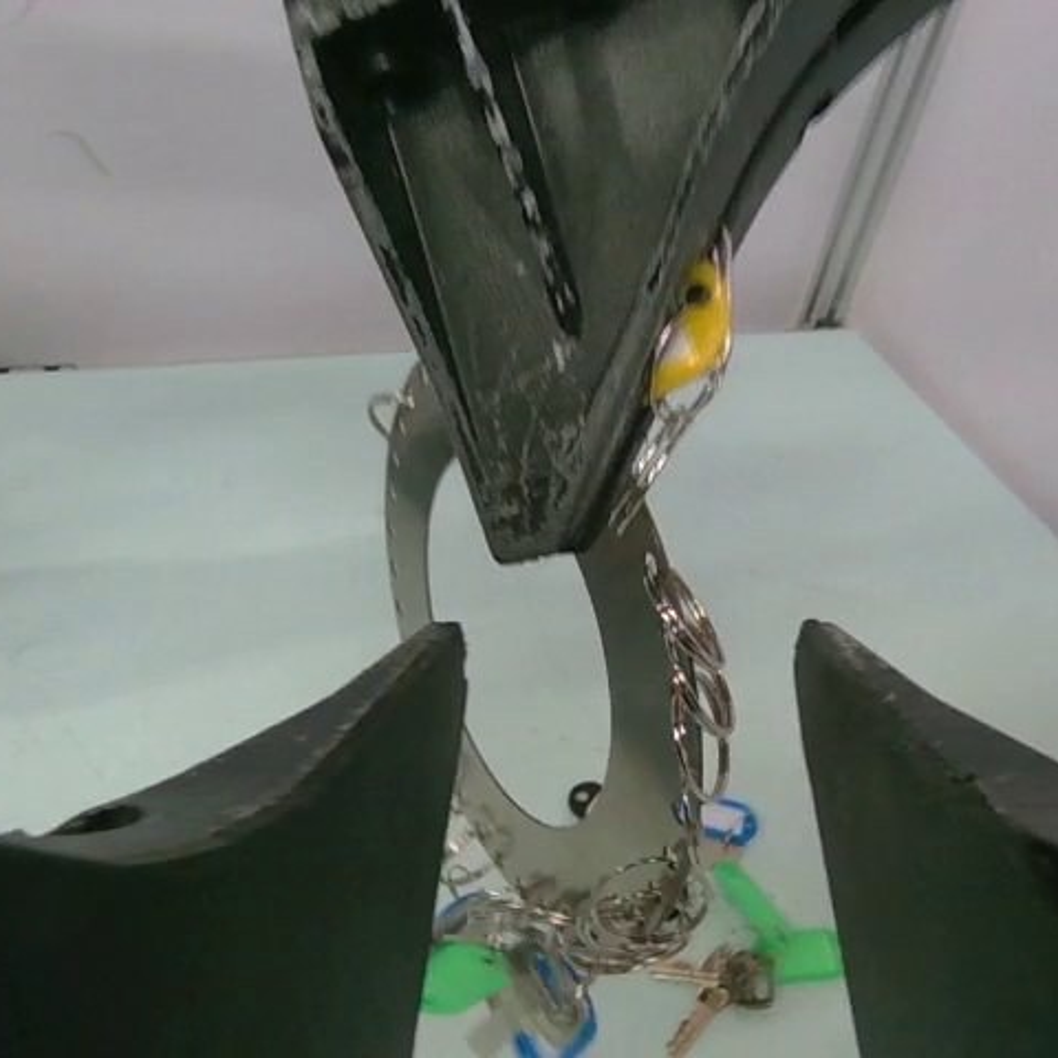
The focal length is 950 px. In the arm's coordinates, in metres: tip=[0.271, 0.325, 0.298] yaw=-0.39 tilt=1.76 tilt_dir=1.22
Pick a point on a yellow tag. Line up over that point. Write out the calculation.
Yellow tag: pixel (699, 331)
Going straight down, the gripper lands at: (630, 641)
Gap right in the image: about 0.001 m
Gap up in the image: about 0.020 m
Image right, in the arm's axes = (cos(yaw), sin(yaw)) = (cos(-0.39), sin(-0.39)) = (0.925, -0.380)
Image up, in the arm's axes = (-sin(yaw), cos(yaw)) = (0.380, 0.925)
Move = gap right * image right + gap up * image up = 0.001 * (0.925, -0.380) + 0.020 * (0.380, 0.925) = (0.009, 0.018) m
New position = tip + move = (0.271, 0.325) + (0.009, 0.018) = (0.280, 0.343) m
Length of the move = sqrt(0.009^2 + 0.018^2) = 0.02012 m
Lined up already (within 0.02 m)? 0.02012 >= 0.02, so no
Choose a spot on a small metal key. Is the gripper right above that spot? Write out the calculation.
Small metal key: pixel (713, 997)
Going straight down, the gripper lands at: (630, 641)
Gap right in the image: about 0.087 m
Gap up in the image: about 0.077 m (as if seen from straight overhead; perspective puts the point's pixel below the landing spot)
Image right, in the arm's axes = (cos(yaw), sin(yaw)) = (cos(-0.39), sin(-0.39)) = (0.925, -0.380)
Image up, in the arm's axes = (-sin(yaw), cos(yaw)) = (0.380, 0.925)
Move = gap right * image right + gap up * image up = 0.087 * (0.925, -0.380) + 0.077 * (0.380, 0.925) = (0.110, 0.038) m
New position = tip + move = (0.271, 0.325) + (0.110, 0.038) = (0.381, 0.363) m
Length of the move = sqrt(0.110^2 + 0.038^2) = 0.116 m
Lined up (within 0.02 m)? 0.116 >= 0.02, so no
